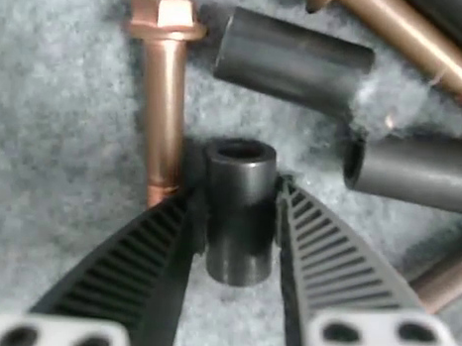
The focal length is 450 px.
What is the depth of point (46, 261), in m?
0.135
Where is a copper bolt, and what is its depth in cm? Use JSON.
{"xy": [166, 98], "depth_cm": 10.9}
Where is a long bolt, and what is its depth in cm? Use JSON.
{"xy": [406, 25], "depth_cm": 9.8}
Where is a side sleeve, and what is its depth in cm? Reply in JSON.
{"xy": [431, 173], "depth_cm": 10.2}
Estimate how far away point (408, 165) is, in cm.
10.3
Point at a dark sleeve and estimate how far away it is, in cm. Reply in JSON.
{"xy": [240, 228], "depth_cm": 10.7}
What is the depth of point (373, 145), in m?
0.104
